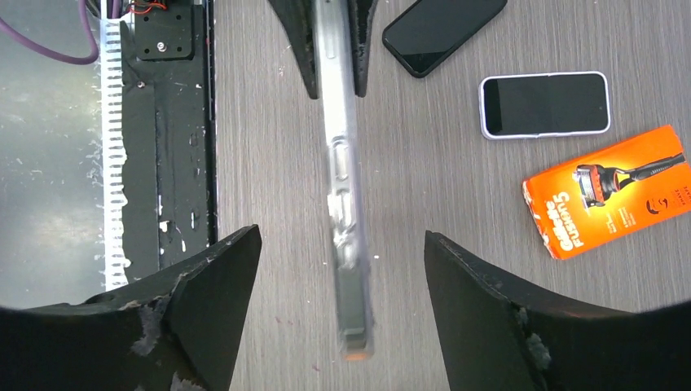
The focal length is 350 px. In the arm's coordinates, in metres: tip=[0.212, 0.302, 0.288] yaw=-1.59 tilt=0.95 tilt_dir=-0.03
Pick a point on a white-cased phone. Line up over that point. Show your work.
White-cased phone: at (545, 103)
Going straight down, the gripper lands at: (340, 236)
Gap right in the image ≈ 0.241 m
Gap up in the image ≈ 0.148 m
Image right, in the arm's axes = (cos(yaw), sin(yaw)) = (cos(-1.59), sin(-1.59)) = (-0.019, -1.000)
Image up, in the arm's axes = (-sin(yaw), cos(yaw)) = (1.000, -0.019)
Move = gap right × image right + gap up × image up = 0.241 × (-0.019, -1.000) + 0.148 × (1.000, -0.019) = (0.143, -0.244) m
New position = tip + move = (0.212, 0.302) + (0.143, -0.244) = (0.355, 0.058) m
Length of the move = √(0.143² + (-0.244)²) = 0.283 m
Lined up before the move (within 0.02 m)? 0.283 ≥ 0.02, so no
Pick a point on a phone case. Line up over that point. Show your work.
Phone case: at (342, 204)
Going straight down, the gripper lands at: (340, 236)
Gap right in the image ≈ 0.002 m
Gap up in the image ≈ 0.012 m
Image right, in the arm's axes = (cos(yaw), sin(yaw)) = (cos(-1.59), sin(-1.59)) = (-0.019, -1.000)
Image up, in the arm's axes = (-sin(yaw), cos(yaw)) = (1.000, -0.019)
Move = gap right × image right + gap up × image up = 0.002 × (-0.019, -1.000) + 0.012 × (1.000, -0.019) = (0.012, -0.002) m
New position = tip + move = (0.212, 0.302) + (0.012, -0.002) = (0.224, 0.300) m
Length of the move = √(0.012² + (-0.002)²) = 0.012 m
Lined up before the move (within 0.02 m)? 0.012 < 0.02, so yes
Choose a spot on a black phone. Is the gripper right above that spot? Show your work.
Black phone: at (444, 33)
Going straight down, the gripper lands at: (340, 236)
Gap right in the image ≈ 0.122 m
Gap up in the image ≈ 0.232 m
Image right, in the arm's axes = (cos(yaw), sin(yaw)) = (cos(-1.59), sin(-1.59)) = (-0.019, -1.000)
Image up, in the arm's axes = (-sin(yaw), cos(yaw)) = (1.000, -0.019)
Move = gap right × image right + gap up × image up = 0.122 × (-0.019, -1.000) + 0.232 × (1.000, -0.019) = (0.230, -0.126) m
New position = tip + move = (0.212, 0.302) + (0.230, -0.126) = (0.442, 0.176) m
Length of the move = √(0.230² + (-0.126)²) = 0.262 m
Lined up (within 0.02 m)? 0.262 ≥ 0.02, so no
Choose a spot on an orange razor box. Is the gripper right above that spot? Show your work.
Orange razor box: at (615, 191)
Going straight down, the gripper lands at: (340, 236)
Gap right in the image ≈ 0.313 m
Gap up in the image ≈ 0.041 m
Image right, in the arm's axes = (cos(yaw), sin(yaw)) = (cos(-1.59), sin(-1.59)) = (-0.019, -1.000)
Image up, in the arm's axes = (-sin(yaw), cos(yaw)) = (1.000, -0.019)
Move = gap right × image right + gap up × image up = 0.313 × (-0.019, -1.000) + 0.041 × (1.000, -0.019) = (0.035, -0.314) m
New position = tip + move = (0.212, 0.302) + (0.035, -0.314) = (0.247, -0.012) m
Length of the move = √(0.035² + (-0.314)²) = 0.316 m
Lined up (within 0.02 m)? 0.316 ≥ 0.02, so no
